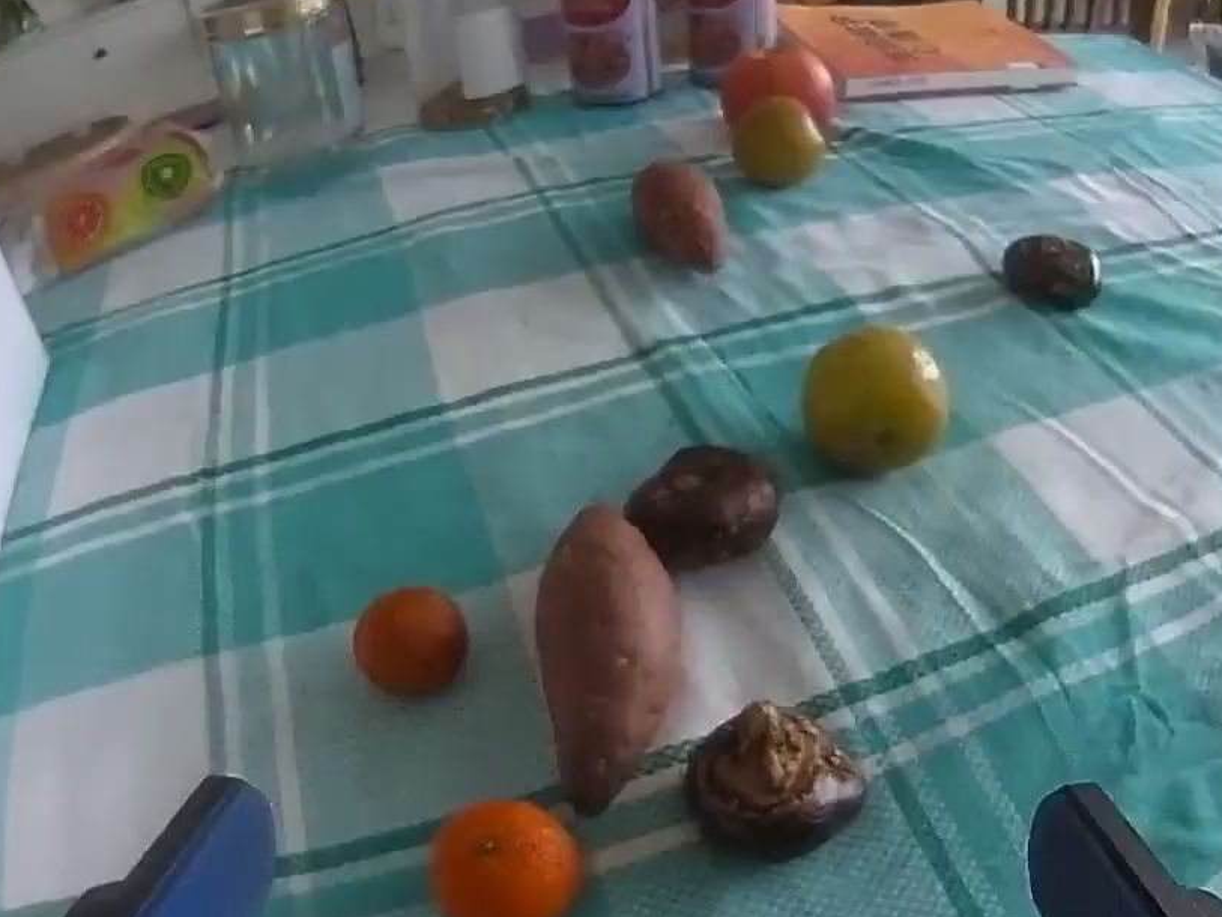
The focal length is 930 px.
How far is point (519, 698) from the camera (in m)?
0.259
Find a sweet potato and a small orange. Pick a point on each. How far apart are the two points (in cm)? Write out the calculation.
Sweet potato: pixel (601, 617), depth ≈ 23.4 cm
Small orange: pixel (502, 860), depth ≈ 19.8 cm
Difference across the image ≈ 5.6 cm
Depth difference = 23.4 - 19.8 = 3.6 cm
Straight-line distance = √(difference across the image² + depth difference²) = √(5.6² + 3.6²) = 6.7 cm
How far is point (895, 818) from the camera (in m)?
0.222
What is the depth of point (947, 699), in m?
0.246
